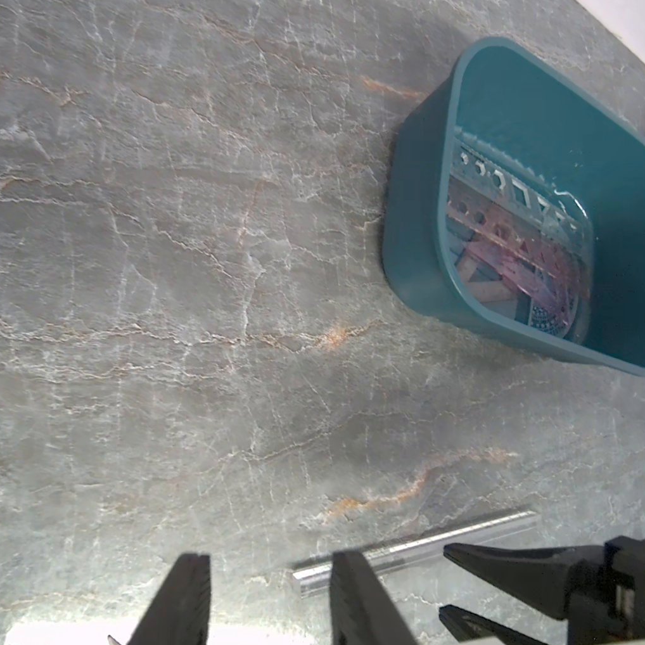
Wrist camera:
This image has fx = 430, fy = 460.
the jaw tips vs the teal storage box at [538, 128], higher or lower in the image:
lower
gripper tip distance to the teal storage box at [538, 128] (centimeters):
35.5
